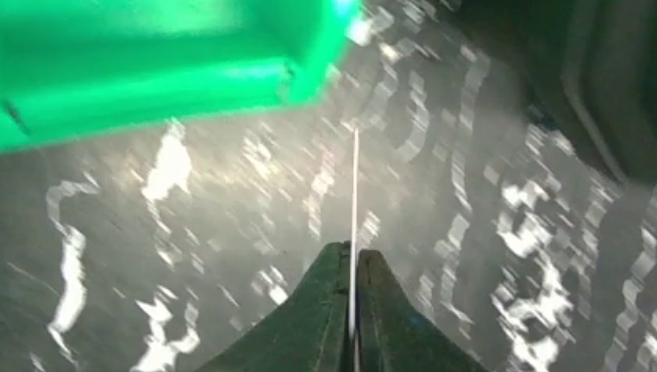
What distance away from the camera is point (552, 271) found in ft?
1.244

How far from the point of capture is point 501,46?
10.92 inches

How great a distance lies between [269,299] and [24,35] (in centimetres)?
15.9

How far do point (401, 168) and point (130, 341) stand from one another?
0.149 m

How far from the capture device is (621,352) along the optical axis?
16.72 inches

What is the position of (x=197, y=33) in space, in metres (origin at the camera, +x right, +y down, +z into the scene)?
(-0.050, -0.059, 0.265)

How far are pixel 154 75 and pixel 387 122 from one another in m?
0.119

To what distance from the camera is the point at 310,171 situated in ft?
1.018

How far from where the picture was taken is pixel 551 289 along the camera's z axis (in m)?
0.385

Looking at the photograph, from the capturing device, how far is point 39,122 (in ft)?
0.747

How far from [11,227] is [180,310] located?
8.1 cm

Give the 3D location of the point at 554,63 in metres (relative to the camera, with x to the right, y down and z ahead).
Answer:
(0.070, -0.038, 0.204)

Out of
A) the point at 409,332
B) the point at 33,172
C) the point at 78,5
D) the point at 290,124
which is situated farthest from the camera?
the point at 290,124

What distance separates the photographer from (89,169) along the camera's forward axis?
0.918 feet

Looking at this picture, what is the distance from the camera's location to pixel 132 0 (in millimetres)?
255

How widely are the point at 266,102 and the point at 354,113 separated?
0.062m

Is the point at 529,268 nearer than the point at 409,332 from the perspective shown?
No

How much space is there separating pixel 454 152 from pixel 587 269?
12.4 cm

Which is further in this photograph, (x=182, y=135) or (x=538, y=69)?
(x=182, y=135)

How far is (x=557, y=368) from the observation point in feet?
1.347

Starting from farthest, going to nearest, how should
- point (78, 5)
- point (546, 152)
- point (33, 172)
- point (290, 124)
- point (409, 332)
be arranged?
point (546, 152) > point (290, 124) > point (33, 172) > point (78, 5) > point (409, 332)

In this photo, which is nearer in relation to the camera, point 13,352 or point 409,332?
point 409,332

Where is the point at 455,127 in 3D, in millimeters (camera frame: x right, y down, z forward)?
(62, -28, 325)
